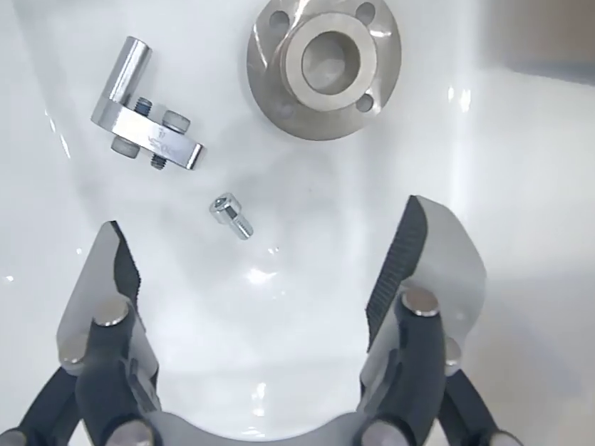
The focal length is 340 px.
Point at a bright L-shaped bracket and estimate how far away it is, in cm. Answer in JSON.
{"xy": [145, 120], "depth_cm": 13.8}
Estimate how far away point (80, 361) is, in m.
0.074
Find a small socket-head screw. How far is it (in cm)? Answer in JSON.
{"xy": [232, 216], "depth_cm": 16.1}
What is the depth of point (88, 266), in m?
0.098
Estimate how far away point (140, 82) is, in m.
0.139
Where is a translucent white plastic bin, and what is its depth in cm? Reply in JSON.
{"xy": [541, 179], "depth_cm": 15.7}
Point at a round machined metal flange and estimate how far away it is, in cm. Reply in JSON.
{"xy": [323, 60], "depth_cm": 13.4}
